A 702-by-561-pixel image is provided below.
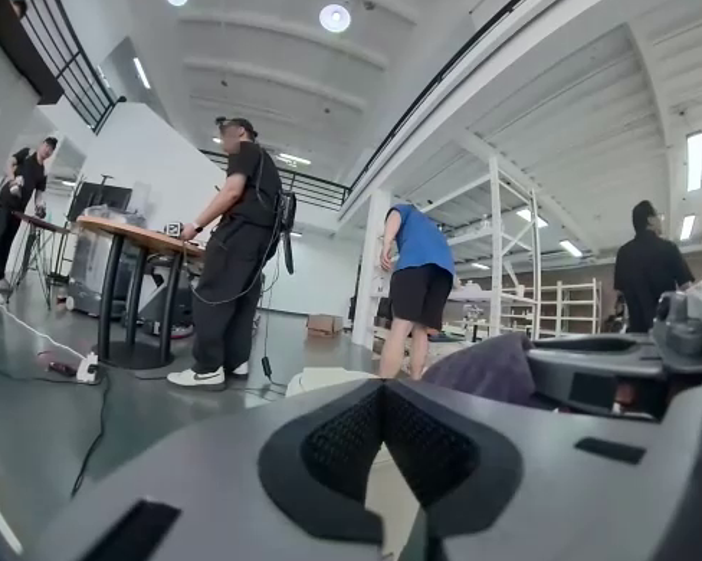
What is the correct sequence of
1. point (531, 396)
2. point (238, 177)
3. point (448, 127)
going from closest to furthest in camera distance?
point (531, 396) < point (238, 177) < point (448, 127)

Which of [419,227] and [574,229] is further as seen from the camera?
[574,229]

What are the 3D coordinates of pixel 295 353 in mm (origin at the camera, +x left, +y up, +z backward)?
(564, -731, -2136)

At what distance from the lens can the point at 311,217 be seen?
5.252m

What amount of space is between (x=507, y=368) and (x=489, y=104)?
91.21 inches

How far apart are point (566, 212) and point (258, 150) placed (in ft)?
15.248

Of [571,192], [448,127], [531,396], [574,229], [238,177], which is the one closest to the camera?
[531,396]

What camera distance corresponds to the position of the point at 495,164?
122.3cm

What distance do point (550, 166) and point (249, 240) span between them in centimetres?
351.4

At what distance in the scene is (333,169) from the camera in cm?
749.0

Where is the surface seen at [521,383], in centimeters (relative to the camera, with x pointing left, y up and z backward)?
(-10.8, -6.9, -10.9)

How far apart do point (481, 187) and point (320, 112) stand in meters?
5.815

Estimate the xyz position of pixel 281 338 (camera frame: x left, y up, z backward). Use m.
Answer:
(0.893, -0.741, -2.708)

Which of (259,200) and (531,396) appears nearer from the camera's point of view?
(531,396)

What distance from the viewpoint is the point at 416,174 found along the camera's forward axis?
9.849 feet

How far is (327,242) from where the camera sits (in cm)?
633.6

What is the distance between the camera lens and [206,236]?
3.075 m

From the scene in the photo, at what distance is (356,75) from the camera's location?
3.952 meters

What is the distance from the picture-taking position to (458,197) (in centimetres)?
164.5

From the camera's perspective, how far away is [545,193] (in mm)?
2453

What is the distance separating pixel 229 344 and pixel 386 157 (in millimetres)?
2935

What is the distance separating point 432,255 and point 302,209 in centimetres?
467.4

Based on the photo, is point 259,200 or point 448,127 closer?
point 259,200
